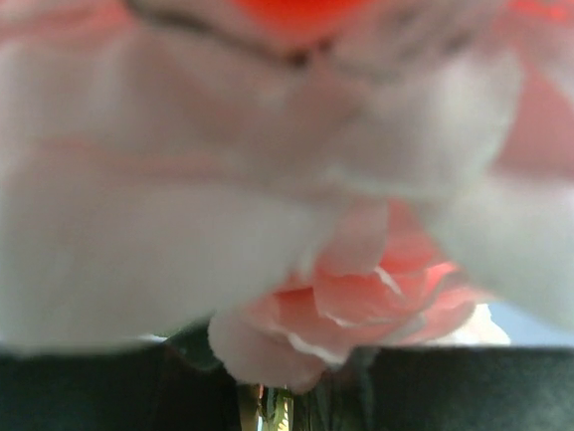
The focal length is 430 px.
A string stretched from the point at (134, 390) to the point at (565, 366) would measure three centimetres.
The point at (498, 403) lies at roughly three centimetres from the camera.
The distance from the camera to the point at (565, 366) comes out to three centimetres.
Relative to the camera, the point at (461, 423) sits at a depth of three centimetres.
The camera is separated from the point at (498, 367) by three centimetres.
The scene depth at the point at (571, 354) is three centimetres.
